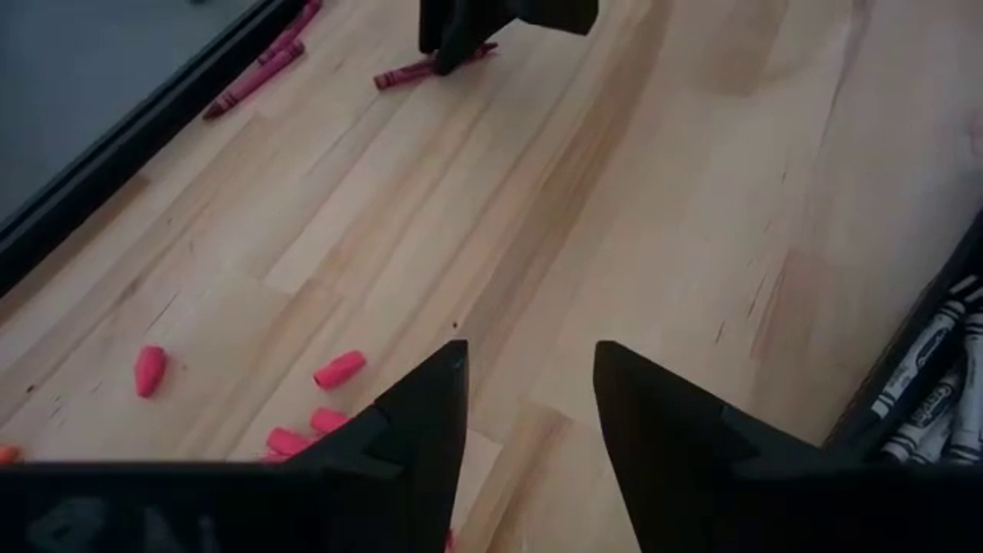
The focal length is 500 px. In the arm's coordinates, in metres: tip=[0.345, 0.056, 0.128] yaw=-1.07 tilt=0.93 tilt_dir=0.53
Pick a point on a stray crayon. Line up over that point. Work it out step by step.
Stray crayon: pixel (949, 312)
Going straight down, the gripper lands at: (532, 486)
Gap right in the image ≈ 0.201 m
Gap up in the image ≈ 0.072 m
Image right, in the arm's axes = (cos(yaw), sin(yaw)) = (cos(-1.07), sin(-1.07)) = (0.480, -0.877)
Image up, in the arm's axes = (-sin(yaw), cos(yaw)) = (0.877, 0.480)
Move = gap right × image right + gap up × image up = 0.201 × (0.480, -0.877) + 0.072 × (0.877, 0.480) = (0.160, -0.142) m
Target = tip + move = (0.345, 0.056) + (0.160, -0.142) = (0.505, -0.086) m
Length of the move = √(0.160² + (-0.142)²) = 0.214 m
Lined up to begin with (within 0.02 m)? 0.214 ≥ 0.02, so no
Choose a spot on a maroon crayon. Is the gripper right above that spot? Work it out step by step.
Maroon crayon: pixel (237, 92)
Going straight down, the gripper lands at: (532, 486)
Gap right in the image ≈ -0.198 m
Gap up in the image ≈ 0.259 m
Image right, in the arm's axes = (cos(yaw), sin(yaw)) = (cos(-1.07), sin(-1.07)) = (0.480, -0.877)
Image up, in the arm's axes = (-sin(yaw), cos(yaw)) = (0.877, 0.480)
Move = gap right × image right + gap up × image up = -0.198 × (0.480, -0.877) + 0.259 × (0.877, 0.480) = (0.132, 0.298) m
Target = tip + move = (0.345, 0.056) + (0.132, 0.298) = (0.477, 0.354) m
Length of the move = √(0.132² + 0.298²) = 0.326 m
Lined up (within 0.02 m)? 0.326 ≥ 0.02, so no
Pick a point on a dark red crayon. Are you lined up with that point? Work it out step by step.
Dark red crayon: pixel (415, 71)
Going straight down, the gripper lands at: (532, 486)
Gap right in the image ≈ -0.072 m
Gap up in the image ≈ 0.274 m
Image right, in the arm's axes = (cos(yaw), sin(yaw)) = (cos(-1.07), sin(-1.07)) = (0.480, -0.877)
Image up, in the arm's axes = (-sin(yaw), cos(yaw)) = (0.877, 0.480)
Move = gap right × image right + gap up × image up = -0.072 × (0.480, -0.877) + 0.274 × (0.877, 0.480) = (0.206, 0.195) m
Target = tip + move = (0.345, 0.056) + (0.206, 0.195) = (0.551, 0.251) m
Length of the move = √(0.206² + 0.195²) = 0.284 m
Lined up (within 0.02 m)? 0.284 ≥ 0.02, so no
